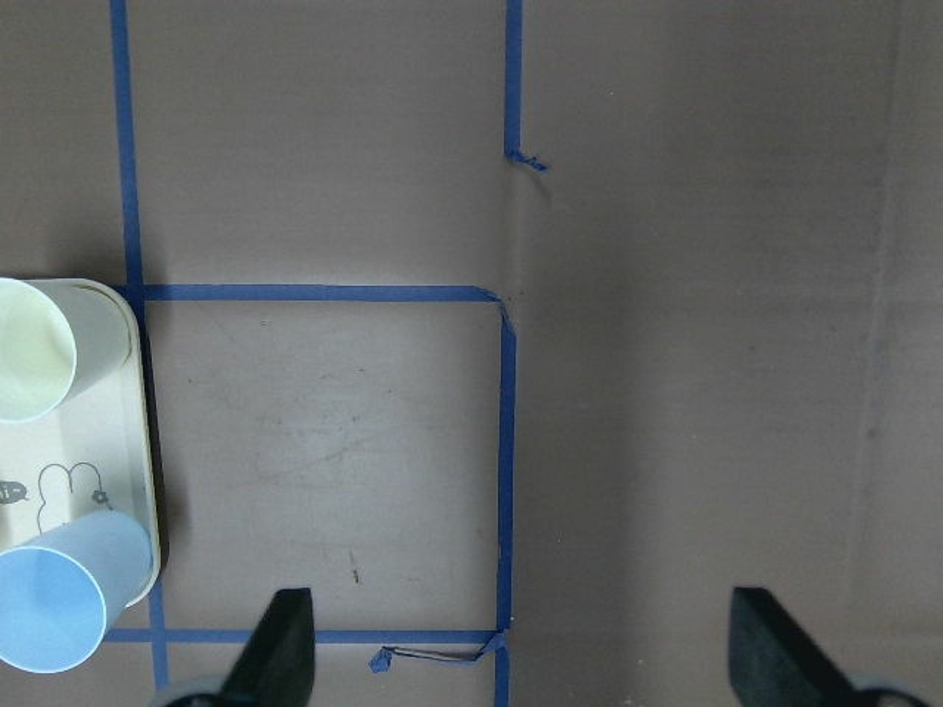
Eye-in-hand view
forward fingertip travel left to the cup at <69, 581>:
10.8 inches.
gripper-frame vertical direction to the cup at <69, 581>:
Down.
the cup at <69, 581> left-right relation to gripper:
Left.
